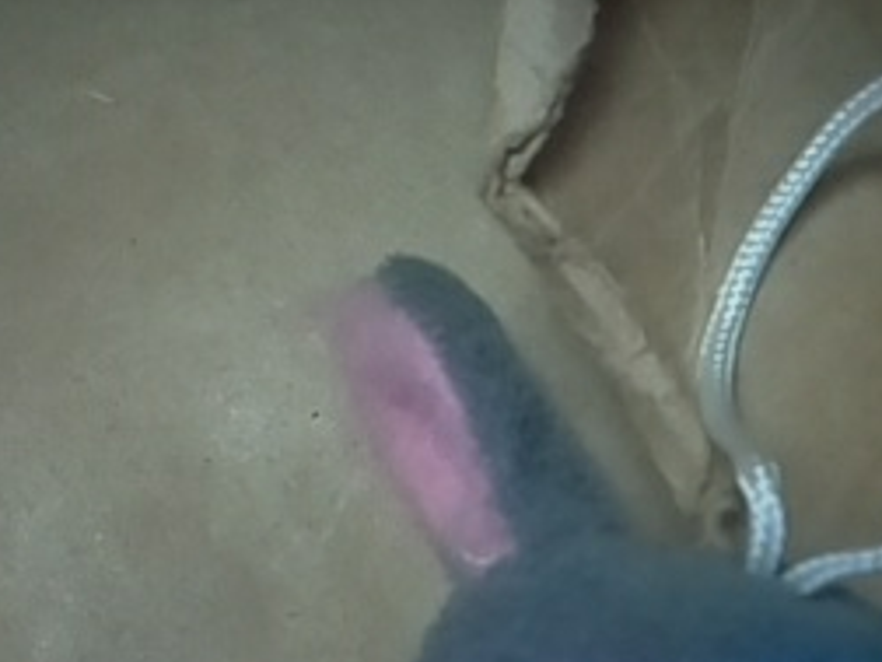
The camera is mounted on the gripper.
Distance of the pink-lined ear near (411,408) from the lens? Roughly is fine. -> 4 inches.
